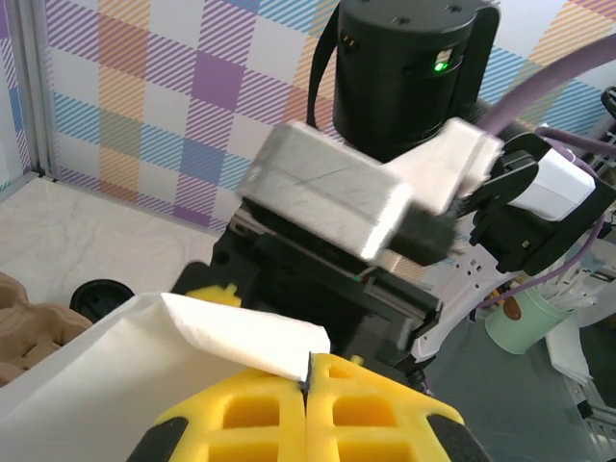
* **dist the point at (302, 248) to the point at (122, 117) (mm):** 747
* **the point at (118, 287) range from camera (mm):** 586
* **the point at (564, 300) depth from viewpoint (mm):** 747
